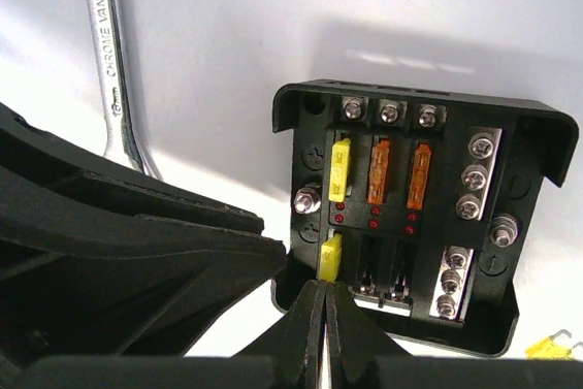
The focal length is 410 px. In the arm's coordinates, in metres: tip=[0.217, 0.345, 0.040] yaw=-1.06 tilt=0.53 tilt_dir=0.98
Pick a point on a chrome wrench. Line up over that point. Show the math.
Chrome wrench: at (108, 72)
Where the gripper would land: (340, 251)
Error right in the image ≈ -0.099 m
Error up in the image ≈ 0.074 m
Image right, in the arm's axes = (cos(yaw), sin(yaw)) = (cos(-1.06), sin(-1.06)) = (0.489, -0.872)
Image up, in the arm's axes = (-sin(yaw), cos(yaw)) = (0.872, 0.489)
Move = error right × image right + error up × image up = -0.099 × (0.489, -0.872) + 0.074 × (0.872, 0.489) = (0.016, 0.123) m
Goal = tip + move = (0.217, 0.345) + (0.016, 0.123) = (0.233, 0.468) m
Length of the move = √(0.016² + 0.123²) = 0.124 m
Lined up already (within 0.02 m)? 0.124 ≥ 0.02, so no
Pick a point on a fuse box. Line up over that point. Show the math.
Fuse box: at (413, 212)
Where the gripper would land: (340, 251)
Error right in the image ≈ 0.031 m
Error up in the image ≈ 0.032 m
Image right, in the arm's axes = (cos(yaw), sin(yaw)) = (cos(-1.06), sin(-1.06)) = (0.489, -0.872)
Image up, in the arm's axes = (-sin(yaw), cos(yaw)) = (0.872, 0.489)
Move = error right × image right + error up × image up = 0.031 × (0.489, -0.872) + 0.032 × (0.872, 0.489) = (0.043, -0.011) m
Goal = tip + move = (0.217, 0.345) + (0.043, -0.011) = (0.260, 0.334) m
Length of the move = √(0.043² + (-0.011)²) = 0.044 m
Lined up already (within 0.02 m)? 0.044 ≥ 0.02, so no
